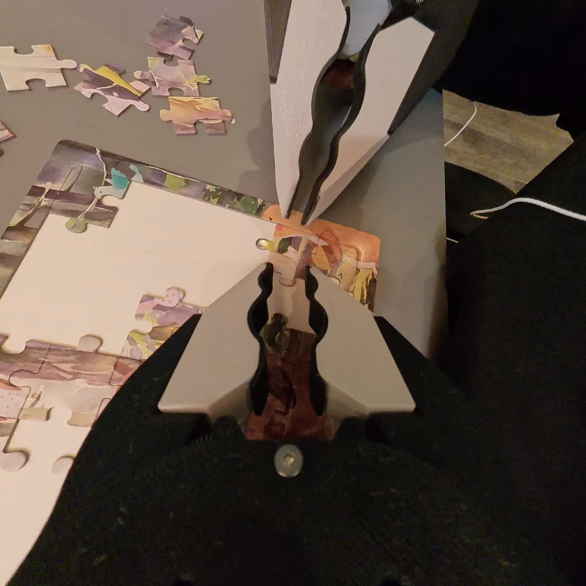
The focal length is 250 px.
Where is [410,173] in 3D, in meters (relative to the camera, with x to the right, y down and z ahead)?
(0.100, -0.102, 0.210)

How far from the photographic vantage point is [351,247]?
0.585ft

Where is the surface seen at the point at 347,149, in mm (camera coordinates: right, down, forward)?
(28, -75, 129)

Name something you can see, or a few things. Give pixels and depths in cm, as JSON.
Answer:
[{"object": "grey desk", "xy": [95, 19], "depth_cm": 17.6}]

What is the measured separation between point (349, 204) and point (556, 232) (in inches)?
4.74

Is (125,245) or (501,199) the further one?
(501,199)

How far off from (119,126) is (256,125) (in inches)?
3.58

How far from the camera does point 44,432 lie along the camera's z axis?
0.12m

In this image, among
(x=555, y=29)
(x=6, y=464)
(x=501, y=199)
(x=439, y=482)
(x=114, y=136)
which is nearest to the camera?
(x=439, y=482)

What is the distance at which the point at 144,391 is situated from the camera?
2.65 inches

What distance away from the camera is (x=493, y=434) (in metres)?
0.13

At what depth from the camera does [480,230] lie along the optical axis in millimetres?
172

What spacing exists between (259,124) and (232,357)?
0.601 feet

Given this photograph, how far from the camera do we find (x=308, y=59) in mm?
112

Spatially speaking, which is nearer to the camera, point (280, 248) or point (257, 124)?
point (280, 248)

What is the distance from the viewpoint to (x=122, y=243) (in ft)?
0.47

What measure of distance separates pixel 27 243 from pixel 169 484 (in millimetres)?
160

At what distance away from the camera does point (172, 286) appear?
0.470 ft
